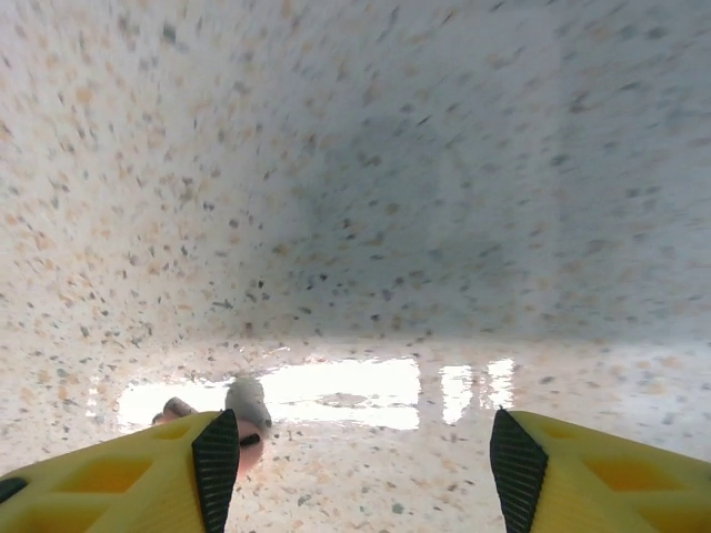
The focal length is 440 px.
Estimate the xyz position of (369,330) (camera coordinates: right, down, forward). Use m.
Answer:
(0.003, 0.016, 0.119)

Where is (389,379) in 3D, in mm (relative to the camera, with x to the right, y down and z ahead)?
(9, 30, 122)

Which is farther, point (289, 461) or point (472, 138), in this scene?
point (289, 461)

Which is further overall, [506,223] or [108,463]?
[506,223]

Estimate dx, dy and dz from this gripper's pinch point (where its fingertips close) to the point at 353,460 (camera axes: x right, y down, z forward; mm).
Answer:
(-2, 21, 35)

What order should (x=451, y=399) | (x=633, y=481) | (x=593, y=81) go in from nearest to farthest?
1. (x=633, y=481)
2. (x=593, y=81)
3. (x=451, y=399)

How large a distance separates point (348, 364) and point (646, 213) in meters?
0.09

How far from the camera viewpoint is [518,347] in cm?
11.8

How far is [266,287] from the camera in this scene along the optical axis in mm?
117

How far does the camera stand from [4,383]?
0.420 ft

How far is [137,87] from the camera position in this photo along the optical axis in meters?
0.11

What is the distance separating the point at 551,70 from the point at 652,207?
1.67 inches

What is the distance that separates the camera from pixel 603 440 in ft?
0.24

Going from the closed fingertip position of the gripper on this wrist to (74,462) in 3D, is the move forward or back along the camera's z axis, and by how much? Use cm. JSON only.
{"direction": "back", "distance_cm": 2.5}

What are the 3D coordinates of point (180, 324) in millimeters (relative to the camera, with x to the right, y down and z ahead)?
(-49, 15, 121)

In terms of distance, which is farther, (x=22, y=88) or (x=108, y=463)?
(x=22, y=88)

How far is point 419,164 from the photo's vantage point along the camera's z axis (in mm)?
108

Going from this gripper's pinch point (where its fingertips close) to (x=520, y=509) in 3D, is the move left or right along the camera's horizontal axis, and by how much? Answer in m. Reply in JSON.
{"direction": "right", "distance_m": 0.028}

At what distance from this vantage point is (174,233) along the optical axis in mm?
115

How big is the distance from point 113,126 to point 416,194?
79 millimetres

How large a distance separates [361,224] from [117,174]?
0.07 m

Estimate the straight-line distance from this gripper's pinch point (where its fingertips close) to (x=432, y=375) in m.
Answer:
0.03

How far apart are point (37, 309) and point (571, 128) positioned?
151 millimetres

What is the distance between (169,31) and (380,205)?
0.216ft

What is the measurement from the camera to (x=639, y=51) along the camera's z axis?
0.327 feet

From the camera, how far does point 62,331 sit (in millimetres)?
123

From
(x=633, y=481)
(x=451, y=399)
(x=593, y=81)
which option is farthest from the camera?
(x=451, y=399)
